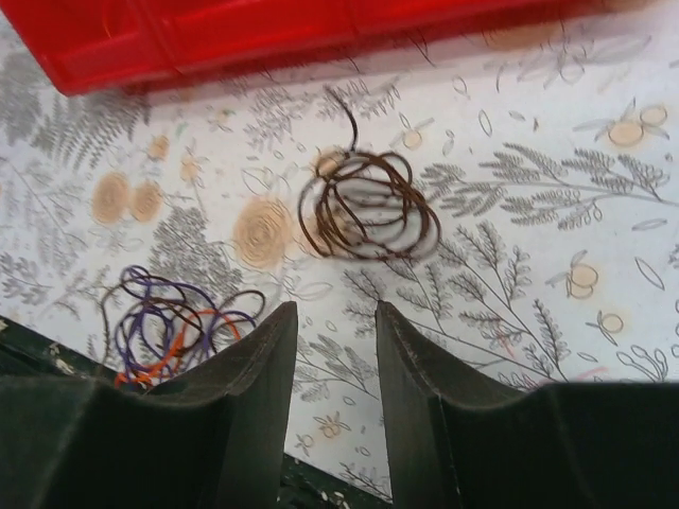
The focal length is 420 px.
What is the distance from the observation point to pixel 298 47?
0.21 metres

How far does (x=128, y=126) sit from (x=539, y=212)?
28.9 cm

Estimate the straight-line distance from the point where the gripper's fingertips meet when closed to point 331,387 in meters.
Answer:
0.07

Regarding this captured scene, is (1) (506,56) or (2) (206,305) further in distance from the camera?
(2) (206,305)

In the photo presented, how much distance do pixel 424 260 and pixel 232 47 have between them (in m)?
0.16

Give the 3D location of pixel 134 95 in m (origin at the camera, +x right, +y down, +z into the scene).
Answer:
(-0.156, -0.124, 0.314)

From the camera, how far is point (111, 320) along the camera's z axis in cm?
28.5

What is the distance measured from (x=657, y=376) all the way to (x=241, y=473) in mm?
155

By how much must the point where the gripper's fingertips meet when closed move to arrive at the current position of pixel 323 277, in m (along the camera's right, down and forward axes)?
(-0.007, -0.010, 0.067)

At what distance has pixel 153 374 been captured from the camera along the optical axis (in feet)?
0.84

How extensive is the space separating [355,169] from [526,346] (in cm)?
11.7

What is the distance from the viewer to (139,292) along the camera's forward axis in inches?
10.91

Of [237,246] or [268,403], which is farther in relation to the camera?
[237,246]

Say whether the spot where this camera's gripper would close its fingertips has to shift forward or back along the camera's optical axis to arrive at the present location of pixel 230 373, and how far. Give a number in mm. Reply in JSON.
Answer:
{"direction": "back", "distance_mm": 66}

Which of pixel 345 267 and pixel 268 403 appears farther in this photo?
pixel 345 267

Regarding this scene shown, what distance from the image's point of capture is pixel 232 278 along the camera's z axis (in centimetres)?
24.3

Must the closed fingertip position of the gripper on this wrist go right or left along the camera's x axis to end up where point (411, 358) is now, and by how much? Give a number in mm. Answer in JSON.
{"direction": "right", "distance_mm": 17}

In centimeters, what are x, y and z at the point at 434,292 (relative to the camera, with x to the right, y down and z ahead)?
(4.3, 1.5, 19.0)

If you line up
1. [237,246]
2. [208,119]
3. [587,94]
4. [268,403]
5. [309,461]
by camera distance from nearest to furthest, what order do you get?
[268,403] → [587,94] → [309,461] → [237,246] → [208,119]

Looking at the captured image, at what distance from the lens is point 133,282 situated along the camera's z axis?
0.28 m

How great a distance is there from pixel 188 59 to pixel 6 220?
0.26 meters

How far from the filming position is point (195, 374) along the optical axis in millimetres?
83

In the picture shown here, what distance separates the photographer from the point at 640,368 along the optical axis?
0.15 metres

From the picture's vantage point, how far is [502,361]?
0.17 metres

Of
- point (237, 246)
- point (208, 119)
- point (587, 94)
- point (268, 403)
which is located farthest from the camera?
point (208, 119)

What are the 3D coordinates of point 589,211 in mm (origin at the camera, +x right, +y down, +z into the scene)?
(101, -19, 167)
